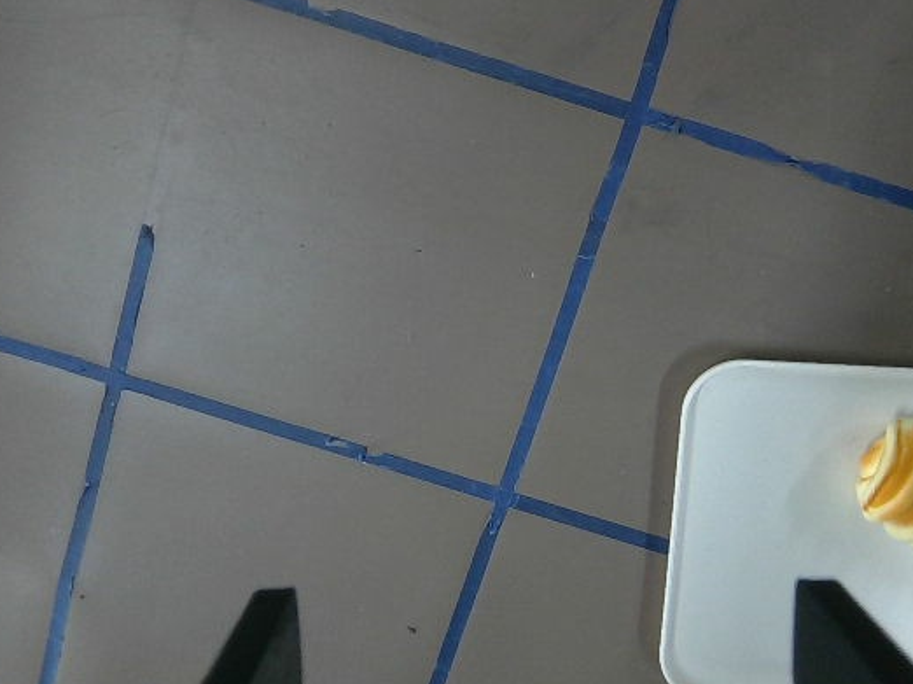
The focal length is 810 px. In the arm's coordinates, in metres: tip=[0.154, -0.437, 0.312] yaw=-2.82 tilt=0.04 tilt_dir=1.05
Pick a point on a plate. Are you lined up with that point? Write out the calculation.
Plate: at (775, 434)
Spot straight below the gripper: (521, 341)
Error right in the picture ≈ 0.147 m
Error up in the picture ≈ -0.058 m
Picture right, in the arm's axes = (cos(yaw), sin(yaw)) = (cos(-2.82), sin(-2.82)) = (-0.949, -0.316)
Picture up, in the arm's axes = (-sin(yaw), cos(yaw)) = (0.316, -0.949)
Move = error right × picture right + error up × picture up = 0.147 × (-0.949, -0.316) + (-0.058) × (0.316, -0.949) = (-0.158, 0.009) m
New position = tip + move = (0.154, -0.437) + (-0.158, 0.009) = (-0.004, -0.428) m
Distance to move = √((-0.158)² + 0.009²) = 0.158 m
Lined up (within 0.02 m)? 0.158 ≥ 0.02, so no
